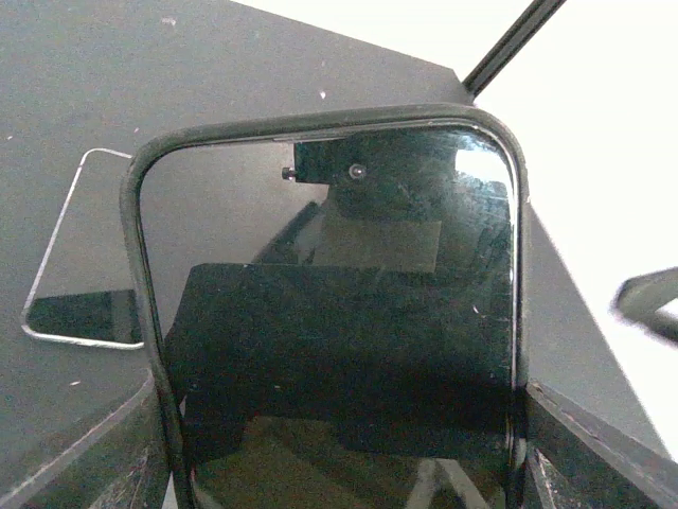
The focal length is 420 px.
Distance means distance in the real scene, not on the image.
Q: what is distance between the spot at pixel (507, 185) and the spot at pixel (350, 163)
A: Roughly 2.8 cm.
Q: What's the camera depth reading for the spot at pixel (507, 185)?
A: Depth: 7.3 cm.
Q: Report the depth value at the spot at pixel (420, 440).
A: Its depth is about 8.5 cm.
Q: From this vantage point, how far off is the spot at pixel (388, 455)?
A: Looks like 8.6 cm.
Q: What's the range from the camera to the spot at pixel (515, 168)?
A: Close to 7.3 cm.
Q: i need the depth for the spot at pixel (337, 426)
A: It's 8.5 cm away.
